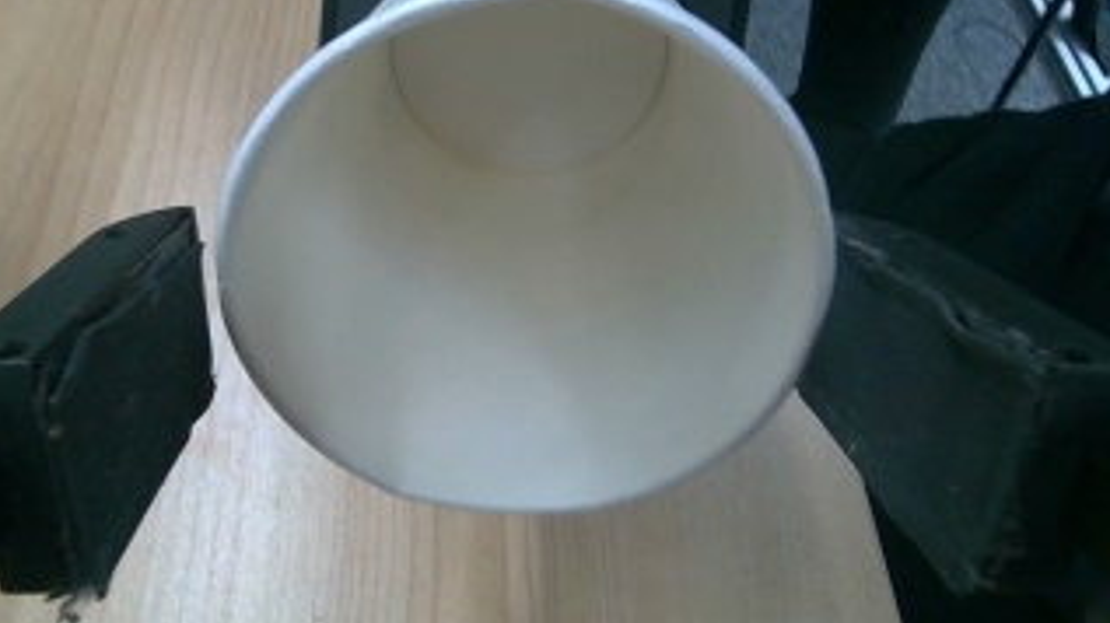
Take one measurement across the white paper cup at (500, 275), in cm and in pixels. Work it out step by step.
Actual size: about 6.2 cm
Endpoints: (327, 450), (730, 46)
Size in the image = sqrt((730 - 327)^2 + (450 - 46)^2) = 571 px
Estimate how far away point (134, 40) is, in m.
0.277
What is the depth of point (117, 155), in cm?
25.0
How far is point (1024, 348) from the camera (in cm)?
6.8
